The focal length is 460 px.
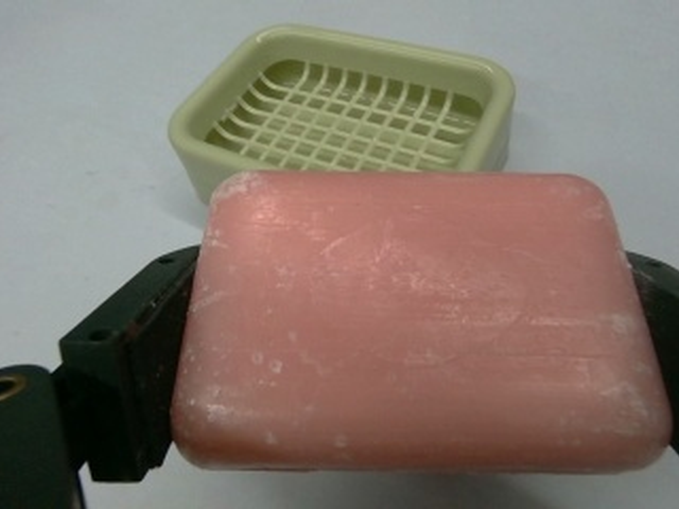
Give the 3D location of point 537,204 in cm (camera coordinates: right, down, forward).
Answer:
(3.4, -0.8, 7.6)

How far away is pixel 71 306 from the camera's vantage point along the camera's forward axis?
0.598 ft

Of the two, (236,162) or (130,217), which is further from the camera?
(130,217)

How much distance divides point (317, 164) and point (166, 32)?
174 millimetres

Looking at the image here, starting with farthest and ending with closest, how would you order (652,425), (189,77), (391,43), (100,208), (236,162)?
(189,77) > (100,208) > (391,43) > (236,162) > (652,425)

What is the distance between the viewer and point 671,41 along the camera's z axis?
0.688 ft

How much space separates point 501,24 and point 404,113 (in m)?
0.095

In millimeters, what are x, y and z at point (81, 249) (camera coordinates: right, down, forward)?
(-107, -2, 198)

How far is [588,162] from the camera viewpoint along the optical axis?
0.588 ft

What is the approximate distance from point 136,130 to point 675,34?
0.268 meters

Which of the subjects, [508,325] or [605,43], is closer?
[508,325]

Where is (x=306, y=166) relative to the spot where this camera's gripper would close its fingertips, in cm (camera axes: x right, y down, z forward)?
(-2.7, -4.1, 6.8)

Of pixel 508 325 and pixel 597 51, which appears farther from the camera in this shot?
pixel 597 51

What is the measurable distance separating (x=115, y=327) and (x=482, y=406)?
0.172 ft

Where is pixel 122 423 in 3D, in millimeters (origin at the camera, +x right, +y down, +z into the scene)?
(-30, 24, 66)

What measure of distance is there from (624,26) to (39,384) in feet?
0.899

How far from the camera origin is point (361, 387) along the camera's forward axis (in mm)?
64

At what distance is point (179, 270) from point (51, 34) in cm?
30.8

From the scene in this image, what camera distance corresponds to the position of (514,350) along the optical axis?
65 mm

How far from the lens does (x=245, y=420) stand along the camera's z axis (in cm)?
6.4

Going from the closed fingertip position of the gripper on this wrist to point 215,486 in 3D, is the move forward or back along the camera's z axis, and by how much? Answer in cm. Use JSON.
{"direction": "forward", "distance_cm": 2.6}

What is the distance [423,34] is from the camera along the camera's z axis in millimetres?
242

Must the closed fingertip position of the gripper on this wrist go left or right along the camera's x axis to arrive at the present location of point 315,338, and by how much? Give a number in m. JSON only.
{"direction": "left", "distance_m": 0.018}

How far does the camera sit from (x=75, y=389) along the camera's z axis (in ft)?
0.216

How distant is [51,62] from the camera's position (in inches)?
11.26

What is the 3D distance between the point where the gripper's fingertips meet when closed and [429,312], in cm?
4.3

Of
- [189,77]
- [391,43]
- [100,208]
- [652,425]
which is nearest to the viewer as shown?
[652,425]
